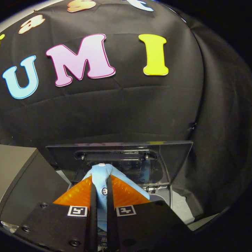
i need the depth for the spot at (128, 70)
In centimetres, please. Number only. Answer: 56.2
i need the depth for the spot at (104, 140)
In centimetres, please. Number only. Answer: 83.8
i need the depth for the spot at (20, 80)
In centimetres, please. Number only. Answer: 42.9
i need the depth for the spot at (170, 165)
In centimetres, please. Number only. Answer: 26.4
i need the depth for the spot at (11, 131)
In centimetres, please. Number only. Answer: 62.8
